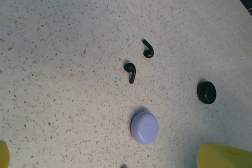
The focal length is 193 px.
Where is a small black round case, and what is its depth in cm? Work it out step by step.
Location: (207, 92)
Edges: (206, 81), (206, 103)
Span in the image = 103 − 81 = 22 px
True span ≈ 4.8 cm
Distance from the camera = focal length × true span ÷ span in the image = 193 × 4.8 ÷ 22 = 42.1 cm
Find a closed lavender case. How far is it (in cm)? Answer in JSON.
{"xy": [144, 127], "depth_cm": 28.7}
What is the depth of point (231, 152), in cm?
7.7
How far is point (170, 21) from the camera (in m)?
0.38
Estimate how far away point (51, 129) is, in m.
0.23
